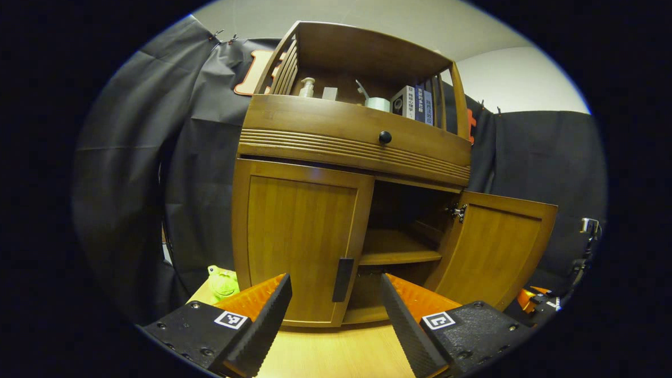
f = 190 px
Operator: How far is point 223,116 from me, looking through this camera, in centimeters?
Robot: 59.2 cm
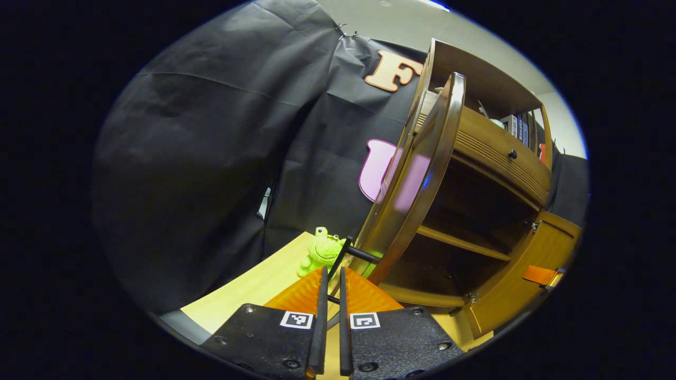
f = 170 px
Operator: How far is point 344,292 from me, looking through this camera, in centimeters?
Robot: 9.1 cm
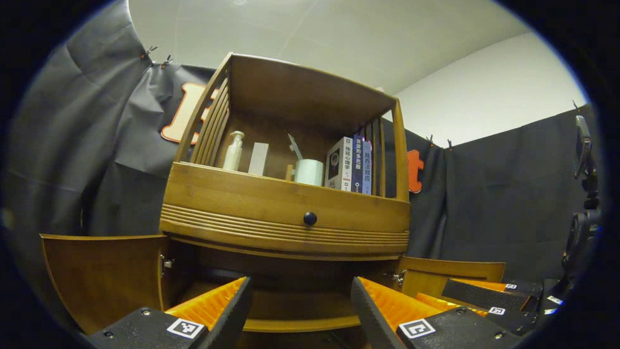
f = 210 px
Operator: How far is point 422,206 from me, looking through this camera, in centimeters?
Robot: 105.6 cm
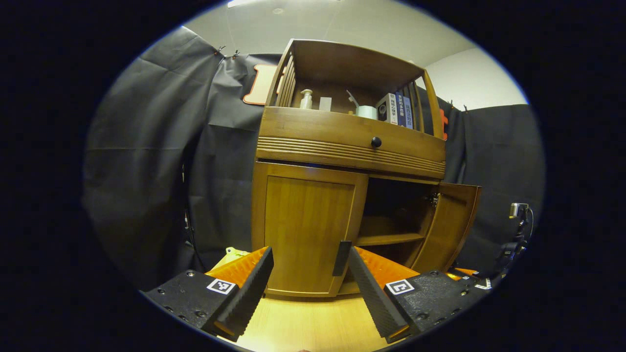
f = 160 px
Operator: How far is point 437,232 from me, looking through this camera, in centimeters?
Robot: 35.1 cm
